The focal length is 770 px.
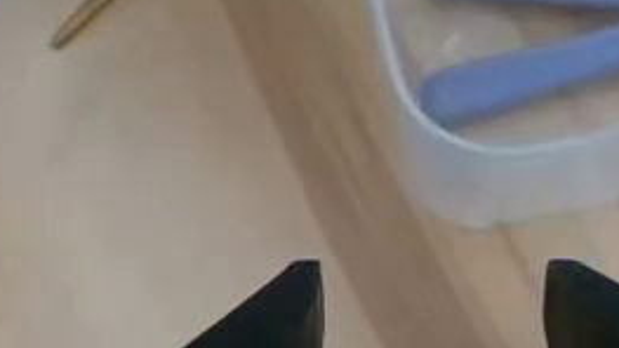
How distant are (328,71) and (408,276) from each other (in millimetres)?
73

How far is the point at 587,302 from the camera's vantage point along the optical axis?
0.089 m

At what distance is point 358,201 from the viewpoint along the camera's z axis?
23.7cm

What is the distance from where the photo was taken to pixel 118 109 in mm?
254

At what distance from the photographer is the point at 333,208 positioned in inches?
9.32

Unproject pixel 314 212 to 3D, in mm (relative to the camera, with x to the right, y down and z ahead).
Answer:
(2, 12, 237)

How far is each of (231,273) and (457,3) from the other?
0.388 ft

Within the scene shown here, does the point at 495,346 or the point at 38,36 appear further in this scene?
the point at 38,36

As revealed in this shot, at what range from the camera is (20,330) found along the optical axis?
0.231 metres

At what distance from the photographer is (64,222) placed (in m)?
0.242

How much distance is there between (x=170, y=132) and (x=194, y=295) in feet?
0.177

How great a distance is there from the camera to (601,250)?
225 mm

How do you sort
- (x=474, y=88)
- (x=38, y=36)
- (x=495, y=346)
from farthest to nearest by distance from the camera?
1. (x=38, y=36)
2. (x=474, y=88)
3. (x=495, y=346)

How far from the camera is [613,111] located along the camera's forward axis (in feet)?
0.788

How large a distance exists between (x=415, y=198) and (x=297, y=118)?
0.046 meters

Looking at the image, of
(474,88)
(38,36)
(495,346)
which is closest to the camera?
(495,346)

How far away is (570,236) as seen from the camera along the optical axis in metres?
0.227

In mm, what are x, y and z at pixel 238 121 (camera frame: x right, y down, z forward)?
(-22, -17, 250)

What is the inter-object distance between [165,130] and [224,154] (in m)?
0.021

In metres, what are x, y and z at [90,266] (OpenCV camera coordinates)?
(-0.065, 0.028, 0.236)

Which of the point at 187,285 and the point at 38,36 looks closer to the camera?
the point at 187,285

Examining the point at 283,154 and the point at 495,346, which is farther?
the point at 283,154
